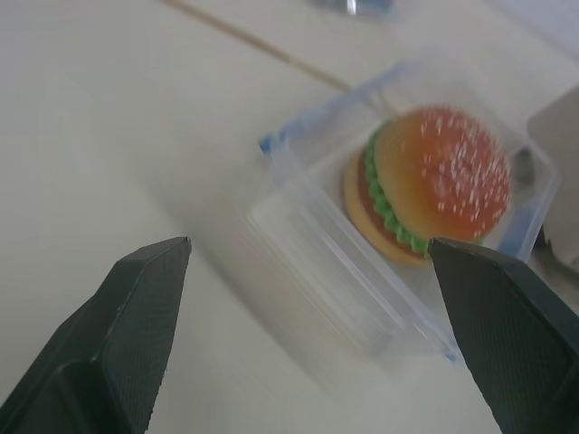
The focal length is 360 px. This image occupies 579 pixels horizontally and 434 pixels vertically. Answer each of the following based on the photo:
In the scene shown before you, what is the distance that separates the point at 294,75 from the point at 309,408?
203 millimetres

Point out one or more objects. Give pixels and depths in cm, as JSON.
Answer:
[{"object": "container", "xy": [312, 240], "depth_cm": 19.3}]

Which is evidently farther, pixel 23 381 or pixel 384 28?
pixel 384 28

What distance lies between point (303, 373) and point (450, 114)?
0.161 metres

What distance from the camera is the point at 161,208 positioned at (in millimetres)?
169

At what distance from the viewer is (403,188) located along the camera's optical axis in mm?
190

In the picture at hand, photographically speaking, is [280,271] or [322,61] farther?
[322,61]

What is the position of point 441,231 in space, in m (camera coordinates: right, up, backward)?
(0.079, -0.007, -0.184)

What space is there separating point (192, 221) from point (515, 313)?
139 millimetres

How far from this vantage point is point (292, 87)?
0.238 meters

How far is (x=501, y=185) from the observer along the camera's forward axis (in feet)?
0.638

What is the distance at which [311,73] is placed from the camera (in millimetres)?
252

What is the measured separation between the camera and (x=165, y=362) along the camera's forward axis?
0.259ft

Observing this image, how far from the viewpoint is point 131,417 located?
0.207 ft

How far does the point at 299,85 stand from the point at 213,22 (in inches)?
2.91

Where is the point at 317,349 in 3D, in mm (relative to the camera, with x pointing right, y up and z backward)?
(14, -63, -169)

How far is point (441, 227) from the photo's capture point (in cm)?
18.4

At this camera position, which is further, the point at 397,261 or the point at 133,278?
the point at 397,261
